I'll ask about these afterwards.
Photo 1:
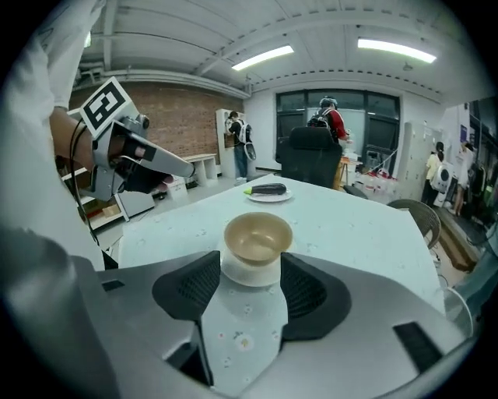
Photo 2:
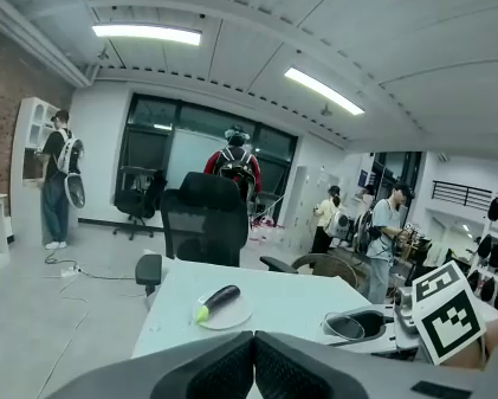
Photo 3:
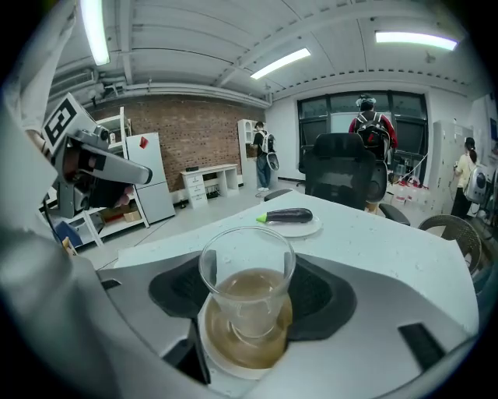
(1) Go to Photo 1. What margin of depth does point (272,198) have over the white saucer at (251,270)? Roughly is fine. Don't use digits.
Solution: Twenty-five centimetres.
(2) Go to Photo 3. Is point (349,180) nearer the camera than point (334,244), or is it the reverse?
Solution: Point (334,244).
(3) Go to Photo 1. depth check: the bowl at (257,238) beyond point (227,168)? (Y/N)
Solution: N.
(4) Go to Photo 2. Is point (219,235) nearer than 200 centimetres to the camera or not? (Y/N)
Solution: Y.
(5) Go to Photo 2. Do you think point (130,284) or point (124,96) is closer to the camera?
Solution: Point (130,284).
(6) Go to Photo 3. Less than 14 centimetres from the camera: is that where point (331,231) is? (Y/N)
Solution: N.
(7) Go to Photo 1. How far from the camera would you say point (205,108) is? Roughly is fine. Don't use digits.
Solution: Two hundred sixty-five centimetres.
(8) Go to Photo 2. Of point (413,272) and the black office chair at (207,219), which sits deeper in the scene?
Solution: Point (413,272).
